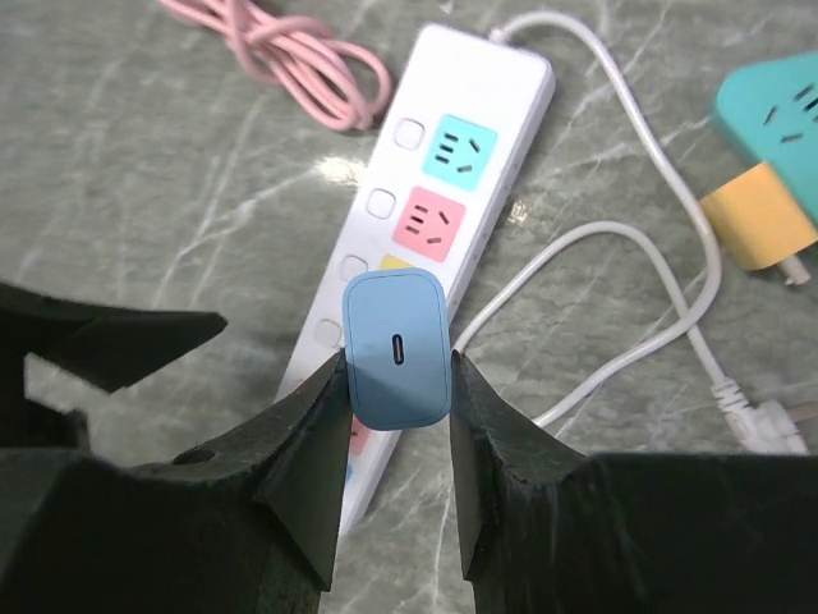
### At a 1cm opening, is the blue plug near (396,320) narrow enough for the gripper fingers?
No.

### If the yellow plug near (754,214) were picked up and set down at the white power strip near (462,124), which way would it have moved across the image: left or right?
Left.

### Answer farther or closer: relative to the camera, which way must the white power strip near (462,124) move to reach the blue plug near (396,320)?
Closer.

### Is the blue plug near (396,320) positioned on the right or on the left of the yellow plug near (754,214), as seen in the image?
Left.

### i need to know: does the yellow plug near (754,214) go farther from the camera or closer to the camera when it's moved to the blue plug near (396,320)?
Closer.

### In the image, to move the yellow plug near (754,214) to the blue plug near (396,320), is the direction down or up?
Down.

